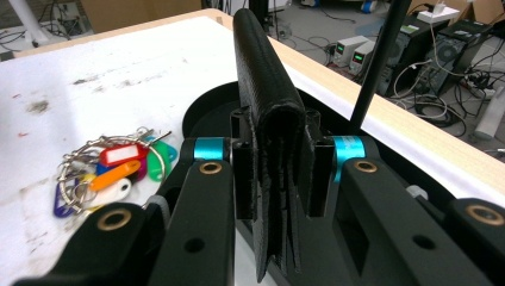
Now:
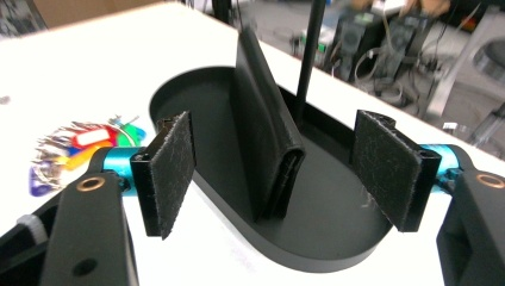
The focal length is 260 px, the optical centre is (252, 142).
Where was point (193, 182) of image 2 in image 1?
hidden
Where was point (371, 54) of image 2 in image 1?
[413, 66]
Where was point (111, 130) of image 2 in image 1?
[141, 147]
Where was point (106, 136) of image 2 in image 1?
[136, 154]
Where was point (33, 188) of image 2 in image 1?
[57, 209]
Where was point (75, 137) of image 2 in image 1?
[103, 154]
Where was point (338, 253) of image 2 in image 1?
out of view
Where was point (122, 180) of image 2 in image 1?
on the gripper
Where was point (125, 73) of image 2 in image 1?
[160, 83]
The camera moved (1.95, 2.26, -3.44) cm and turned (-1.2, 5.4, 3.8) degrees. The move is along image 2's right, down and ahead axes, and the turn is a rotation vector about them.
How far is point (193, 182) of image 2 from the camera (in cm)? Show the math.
Match in image 1: hidden, so can't triangulate
Estimated depth ≈ 25.8 cm
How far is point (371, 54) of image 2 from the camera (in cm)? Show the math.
Match in image 1: (413, 66)
Lens distortion: small
With the camera's turn undone = (413, 66) rotated by (1.2, -5.4, -3.8) degrees = (377, 55)
Parallax in x = 377 − 371 = 6 px, too small to triangulate
Estimated depth ≈ 144.3 cm
